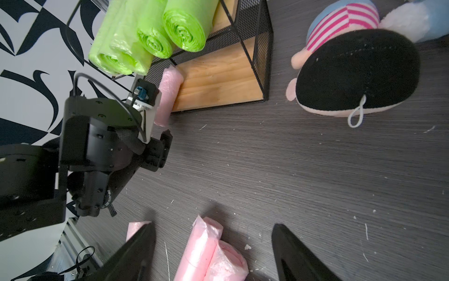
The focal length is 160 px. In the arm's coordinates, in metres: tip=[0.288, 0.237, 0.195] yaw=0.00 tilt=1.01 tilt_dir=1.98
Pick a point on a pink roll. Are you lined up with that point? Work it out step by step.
Pink roll: at (204, 237)
Spot straight below the gripper: (281, 224)
Gap right in the image ≈ -0.107 m
Gap up in the image ≈ -0.018 m
Image right, in the arm's axes = (cos(yaw), sin(yaw)) = (cos(0.00), sin(0.00)) = (1.000, 0.000)
Image up, in the arm's axes = (-sin(yaw), cos(yaw)) = (0.000, 1.000)
Move = gap right · image right + gap up · image up = -0.107 · (1.000, 0.000) + (-0.018) · (0.000, 1.000) = (-0.107, -0.018) m
New position = tip + move = (0.288, 0.237) + (-0.107, -0.018) = (0.181, 0.219) m
Length of the move = √((-0.107)² + (-0.018)²) = 0.109 m
Lined up (within 0.02 m)? 0.109 ≥ 0.02, so no
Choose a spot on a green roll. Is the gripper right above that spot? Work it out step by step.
Green roll: at (187, 18)
Spot straight below the gripper: (281, 224)
Gap right in the image ≈ -0.020 m
Gap up in the image ≈ 0.178 m
Image right, in the arm's axes = (cos(yaw), sin(yaw)) = (cos(0.00), sin(0.00)) = (1.000, 0.000)
Image up, in the arm's axes = (-sin(yaw), cos(yaw)) = (0.000, 1.000)
Move = gap right · image right + gap up · image up = -0.020 · (1.000, 0.000) + 0.178 · (0.000, 1.000) = (-0.020, 0.178) m
New position = tip + move = (0.288, 0.237) + (-0.020, 0.178) = (0.268, 0.415) m
Length of the move = √((-0.020)² + 0.178²) = 0.179 m
Lined up (within 0.02 m)? 0.179 ≥ 0.02, so no
